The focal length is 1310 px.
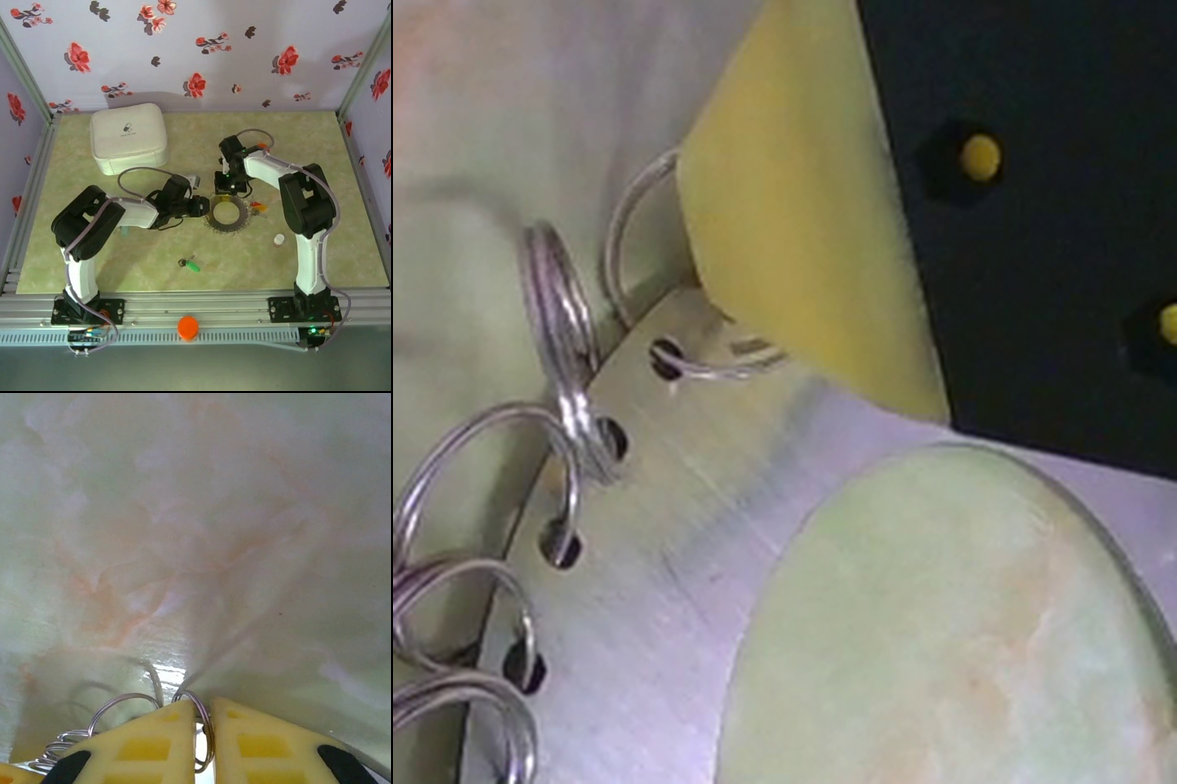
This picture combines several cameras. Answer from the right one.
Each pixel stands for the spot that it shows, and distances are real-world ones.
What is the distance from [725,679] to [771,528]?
0.02 m

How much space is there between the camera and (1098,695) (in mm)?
171

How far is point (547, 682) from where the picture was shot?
11.2cm

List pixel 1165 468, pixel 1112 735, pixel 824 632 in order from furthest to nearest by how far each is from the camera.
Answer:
pixel 1112 735 → pixel 824 632 → pixel 1165 468

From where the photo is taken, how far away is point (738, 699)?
0.420 feet

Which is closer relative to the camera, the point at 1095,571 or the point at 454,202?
the point at 454,202

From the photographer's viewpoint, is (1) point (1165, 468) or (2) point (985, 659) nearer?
(1) point (1165, 468)

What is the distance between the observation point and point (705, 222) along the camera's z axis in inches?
4.70

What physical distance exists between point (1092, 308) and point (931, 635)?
71 millimetres

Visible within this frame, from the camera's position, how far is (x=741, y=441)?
134 millimetres

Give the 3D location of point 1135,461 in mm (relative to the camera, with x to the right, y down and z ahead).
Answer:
(22, 5, 89)

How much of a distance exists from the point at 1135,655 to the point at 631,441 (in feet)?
0.28

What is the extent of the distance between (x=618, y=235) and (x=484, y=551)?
36 mm

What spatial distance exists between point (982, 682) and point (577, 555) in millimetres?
58

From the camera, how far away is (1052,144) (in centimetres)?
8.6

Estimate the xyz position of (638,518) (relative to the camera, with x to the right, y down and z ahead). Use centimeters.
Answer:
(-1.4, 1.2, 12.3)

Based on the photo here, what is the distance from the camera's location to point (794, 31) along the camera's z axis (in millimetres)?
96

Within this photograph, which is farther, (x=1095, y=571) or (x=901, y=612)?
(x=1095, y=571)

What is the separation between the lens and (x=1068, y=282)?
0.09 m

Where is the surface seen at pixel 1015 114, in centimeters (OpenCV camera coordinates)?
(1.4, -1.7, 8.7)

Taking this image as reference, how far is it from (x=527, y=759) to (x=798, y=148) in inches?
2.15

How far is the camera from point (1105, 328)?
8.8 cm

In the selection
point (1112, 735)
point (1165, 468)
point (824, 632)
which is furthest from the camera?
point (1112, 735)
